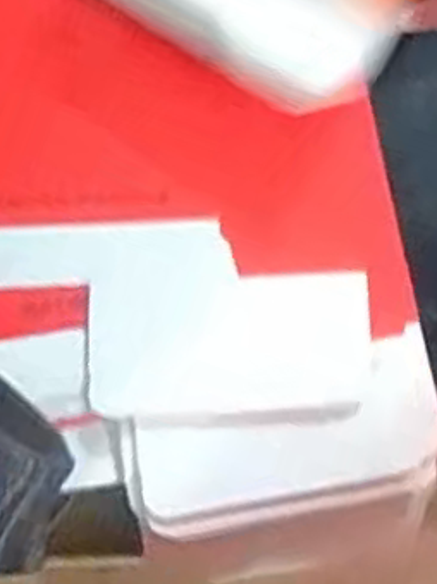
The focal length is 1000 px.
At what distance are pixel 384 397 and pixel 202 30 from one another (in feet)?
0.43

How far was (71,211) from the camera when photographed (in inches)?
13.36

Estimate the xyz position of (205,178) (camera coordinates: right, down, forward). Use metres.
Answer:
(-0.004, -0.038, 0.339)

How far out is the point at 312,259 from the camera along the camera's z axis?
13.23 inches

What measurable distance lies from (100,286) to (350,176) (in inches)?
3.57

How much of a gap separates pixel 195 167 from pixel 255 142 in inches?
0.87

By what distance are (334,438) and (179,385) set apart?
0.172ft

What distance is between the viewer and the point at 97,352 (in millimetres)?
335

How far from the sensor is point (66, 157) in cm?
33.8

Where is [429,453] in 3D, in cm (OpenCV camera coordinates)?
(6.7, 5.1, 32.5)

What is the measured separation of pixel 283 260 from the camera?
337 mm

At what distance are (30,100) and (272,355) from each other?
117 millimetres

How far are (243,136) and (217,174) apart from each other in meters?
0.02

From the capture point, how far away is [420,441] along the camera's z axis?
12.79 inches

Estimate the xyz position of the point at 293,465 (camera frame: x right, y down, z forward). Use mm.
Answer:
(24, 54, 327)

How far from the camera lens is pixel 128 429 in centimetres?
33.4

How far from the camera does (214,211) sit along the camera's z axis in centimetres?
33.8

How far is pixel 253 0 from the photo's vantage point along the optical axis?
0.28 meters
